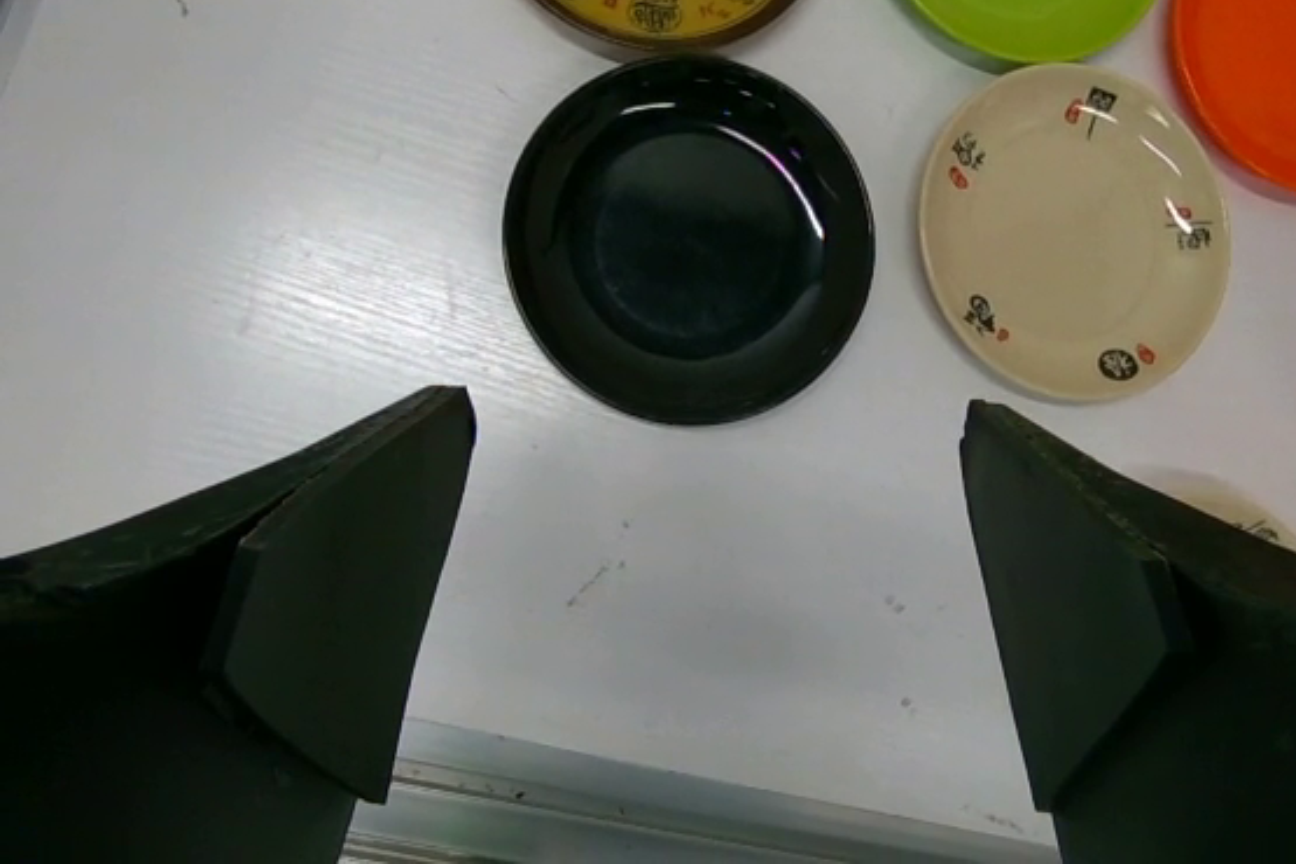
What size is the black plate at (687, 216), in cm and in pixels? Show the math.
True span: about 14.7 cm
Opposite edges: (505, 240), (872, 240)
Span in the image = 872 - 505 = 367 px
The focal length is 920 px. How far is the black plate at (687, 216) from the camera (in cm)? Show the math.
Distance from the camera = focal length * true span / span in the image = 920 * 14.7 / 367 = 36.9 cm
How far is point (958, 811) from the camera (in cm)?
37.9
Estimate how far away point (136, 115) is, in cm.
34.7
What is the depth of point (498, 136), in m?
0.372
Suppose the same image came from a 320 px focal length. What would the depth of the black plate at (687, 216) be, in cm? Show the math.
Distance from the camera = focal length * true span / span in the image = 320 * 14.7 / 367 = 12.8 cm
